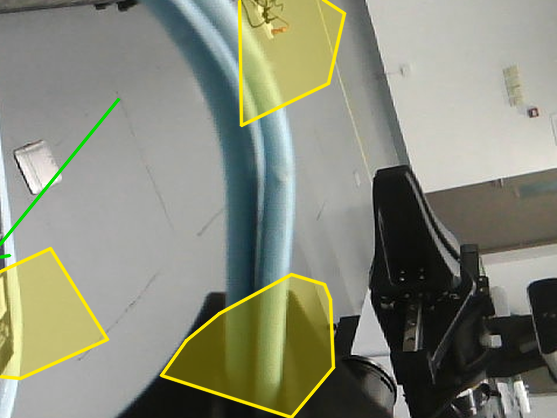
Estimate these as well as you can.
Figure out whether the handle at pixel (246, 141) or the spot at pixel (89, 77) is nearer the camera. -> the handle at pixel (246, 141)
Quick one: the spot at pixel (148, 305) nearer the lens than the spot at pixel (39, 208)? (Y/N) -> N
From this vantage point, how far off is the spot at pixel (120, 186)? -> ~167 cm
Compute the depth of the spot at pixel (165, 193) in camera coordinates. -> ~188 cm
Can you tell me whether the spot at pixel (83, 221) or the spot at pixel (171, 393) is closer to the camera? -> the spot at pixel (171, 393)
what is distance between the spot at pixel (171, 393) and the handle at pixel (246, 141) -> ~4 cm
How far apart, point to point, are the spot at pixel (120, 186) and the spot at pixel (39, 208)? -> ~33 cm
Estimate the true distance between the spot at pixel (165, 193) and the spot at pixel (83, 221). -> ~42 cm
